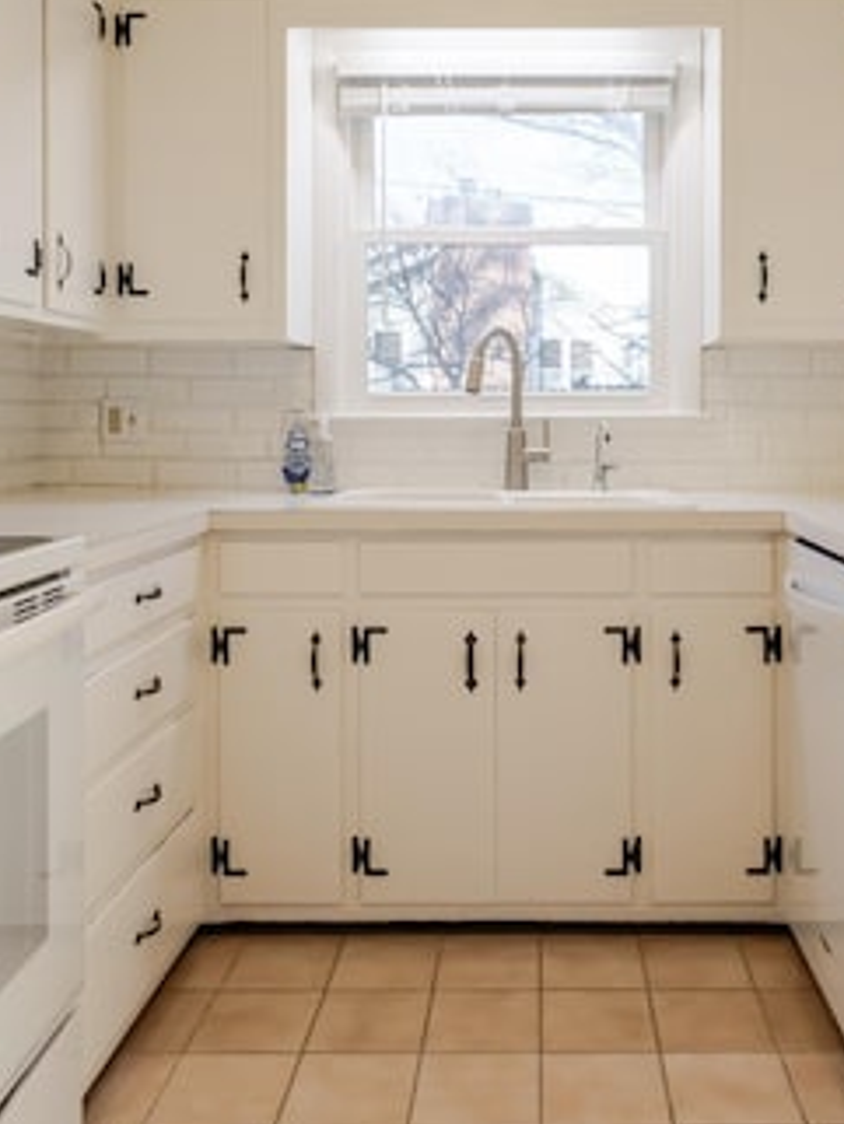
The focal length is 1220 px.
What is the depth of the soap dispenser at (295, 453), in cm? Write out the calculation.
Endpoints: (300, 413), (296, 493)
True size ≈ 20.1 cm
Size in the image = √((300 − 296)² + (493 − 413)²) = 80 px
Distance = focal length × true size / size in the image = 1220 × 20.1 / 80 = 306.5 cm
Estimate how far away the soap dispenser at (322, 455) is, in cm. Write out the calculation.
Endpoints: (324, 415), (324, 495)
True size ≈ 20.6 cm
Size in the image = 495 − 415 = 80 px
Distance = focal length × true size / size in the image = 1220 × 20.6 / 80 = 314.1 cm
